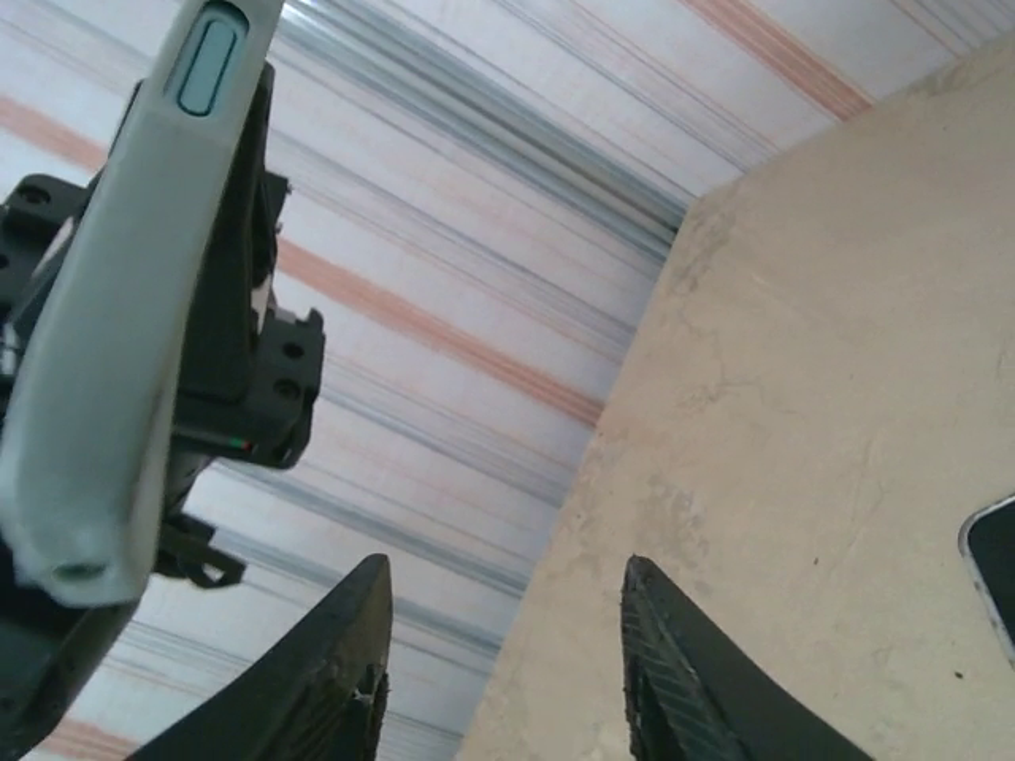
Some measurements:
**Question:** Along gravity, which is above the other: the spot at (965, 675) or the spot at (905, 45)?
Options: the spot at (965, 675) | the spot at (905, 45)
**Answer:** the spot at (905, 45)

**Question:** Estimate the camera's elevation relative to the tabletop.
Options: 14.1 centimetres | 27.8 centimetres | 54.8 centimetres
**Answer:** 27.8 centimetres

